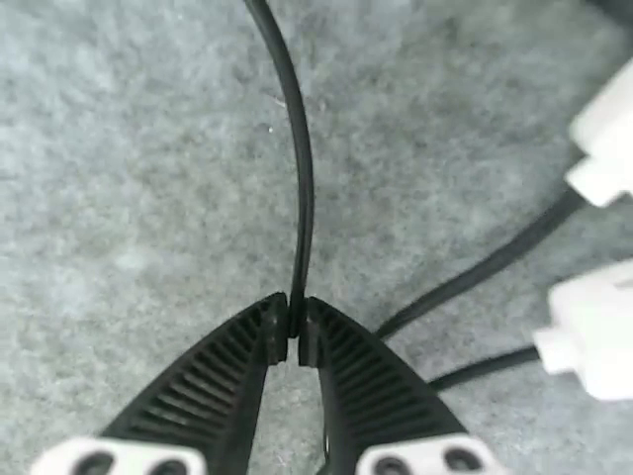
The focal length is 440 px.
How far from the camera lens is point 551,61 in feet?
0.344

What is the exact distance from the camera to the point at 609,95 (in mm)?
102

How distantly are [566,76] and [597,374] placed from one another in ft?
0.241

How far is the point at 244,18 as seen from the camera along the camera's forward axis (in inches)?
3.95

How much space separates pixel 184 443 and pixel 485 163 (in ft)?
0.305

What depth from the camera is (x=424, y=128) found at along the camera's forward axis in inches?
4.37

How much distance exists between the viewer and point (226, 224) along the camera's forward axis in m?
0.120

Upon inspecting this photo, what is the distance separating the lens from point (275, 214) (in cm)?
11.9

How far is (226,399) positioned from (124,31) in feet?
0.275

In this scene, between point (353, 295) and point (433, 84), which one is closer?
point (433, 84)

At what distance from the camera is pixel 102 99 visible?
107mm

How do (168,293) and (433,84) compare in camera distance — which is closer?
(433,84)

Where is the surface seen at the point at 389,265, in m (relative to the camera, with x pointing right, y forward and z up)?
(0.018, 0.126, -0.008)

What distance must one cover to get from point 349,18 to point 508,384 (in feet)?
0.386

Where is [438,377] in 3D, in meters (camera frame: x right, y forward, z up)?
(0.035, 0.141, -0.044)

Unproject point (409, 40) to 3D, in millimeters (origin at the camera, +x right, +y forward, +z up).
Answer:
(19, 103, 45)

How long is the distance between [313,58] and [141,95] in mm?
42

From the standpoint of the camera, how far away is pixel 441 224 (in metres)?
0.121

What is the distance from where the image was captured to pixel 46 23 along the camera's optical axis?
0.100 metres

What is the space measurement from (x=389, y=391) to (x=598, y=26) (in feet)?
0.310

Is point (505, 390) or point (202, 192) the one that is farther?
point (505, 390)
